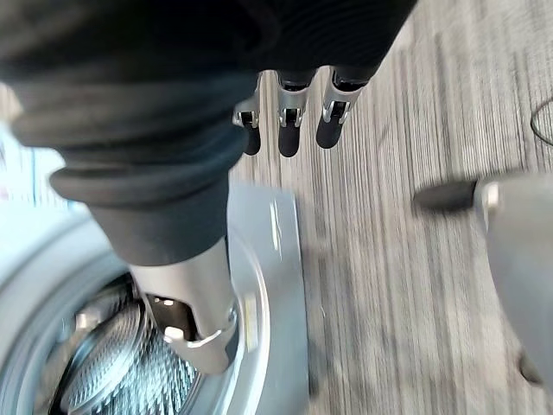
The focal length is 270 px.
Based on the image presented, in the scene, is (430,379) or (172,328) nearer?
(172,328)

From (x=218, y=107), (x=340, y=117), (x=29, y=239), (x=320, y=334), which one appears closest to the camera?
(x=218, y=107)

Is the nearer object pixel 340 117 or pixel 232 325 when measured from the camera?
pixel 232 325

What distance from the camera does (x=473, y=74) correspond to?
1.806 ft

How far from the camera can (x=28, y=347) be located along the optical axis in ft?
0.839

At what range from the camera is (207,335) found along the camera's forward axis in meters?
0.107

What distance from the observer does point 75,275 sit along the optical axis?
294 millimetres

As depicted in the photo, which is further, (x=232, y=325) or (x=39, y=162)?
(x=39, y=162)

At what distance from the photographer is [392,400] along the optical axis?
0.622 metres

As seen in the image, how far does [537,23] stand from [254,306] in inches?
29.71

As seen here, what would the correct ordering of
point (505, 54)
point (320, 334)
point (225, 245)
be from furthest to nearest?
point (320, 334), point (505, 54), point (225, 245)

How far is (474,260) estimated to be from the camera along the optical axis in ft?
1.798

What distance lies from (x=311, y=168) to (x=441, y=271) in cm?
37.9

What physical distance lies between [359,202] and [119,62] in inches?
26.29

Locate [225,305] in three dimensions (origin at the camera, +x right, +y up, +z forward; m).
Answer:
(-0.014, -0.033, 0.104)

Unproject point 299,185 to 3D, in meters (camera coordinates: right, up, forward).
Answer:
(0.099, 0.095, 0.747)

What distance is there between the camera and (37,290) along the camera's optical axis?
0.265 m

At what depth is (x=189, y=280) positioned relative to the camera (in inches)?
3.20

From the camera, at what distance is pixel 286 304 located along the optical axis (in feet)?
2.042

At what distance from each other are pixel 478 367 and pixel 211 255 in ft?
2.305

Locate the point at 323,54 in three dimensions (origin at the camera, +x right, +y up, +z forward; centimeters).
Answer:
(1.6, 4.3, 7.2)

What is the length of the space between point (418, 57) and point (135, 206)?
29.31 inches

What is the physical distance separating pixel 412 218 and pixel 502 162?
186 millimetres
